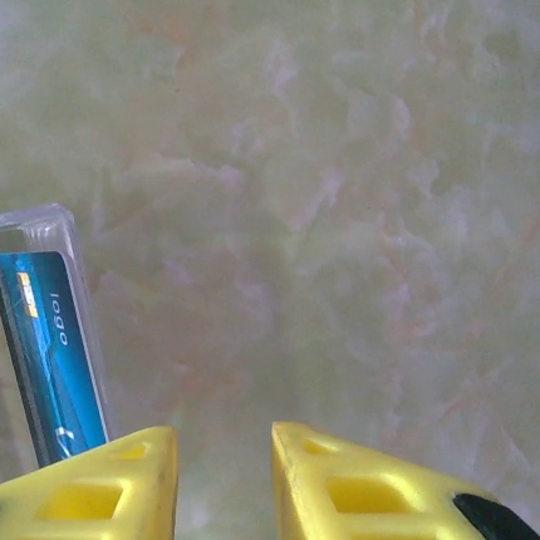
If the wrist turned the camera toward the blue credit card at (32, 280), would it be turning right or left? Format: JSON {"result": "left"}
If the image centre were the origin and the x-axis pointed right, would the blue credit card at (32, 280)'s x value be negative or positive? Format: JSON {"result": "negative"}
